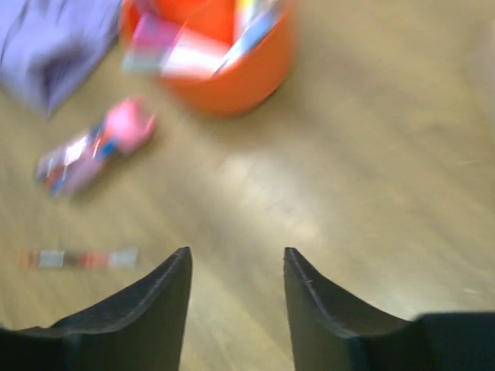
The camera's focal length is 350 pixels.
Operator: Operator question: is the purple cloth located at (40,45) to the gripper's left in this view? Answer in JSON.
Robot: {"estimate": true}
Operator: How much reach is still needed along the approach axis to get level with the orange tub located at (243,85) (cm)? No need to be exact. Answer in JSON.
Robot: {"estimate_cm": 20}
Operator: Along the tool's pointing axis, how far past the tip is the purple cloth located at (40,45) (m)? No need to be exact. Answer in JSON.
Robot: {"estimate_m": 0.30}
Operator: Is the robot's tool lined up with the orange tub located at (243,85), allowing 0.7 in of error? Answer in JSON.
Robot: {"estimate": false}
